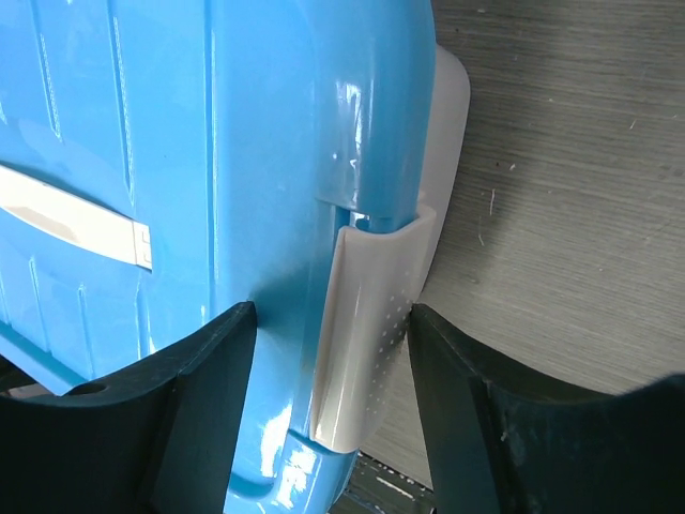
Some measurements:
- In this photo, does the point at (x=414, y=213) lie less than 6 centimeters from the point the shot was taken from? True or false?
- false
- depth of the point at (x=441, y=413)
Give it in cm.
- 10.3 centimeters
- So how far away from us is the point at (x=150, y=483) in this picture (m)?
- 0.069 meters
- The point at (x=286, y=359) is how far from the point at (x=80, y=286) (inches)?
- 4.8 inches
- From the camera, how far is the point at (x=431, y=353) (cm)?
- 11.3 centimeters
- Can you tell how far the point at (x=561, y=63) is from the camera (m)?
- 0.229 meters
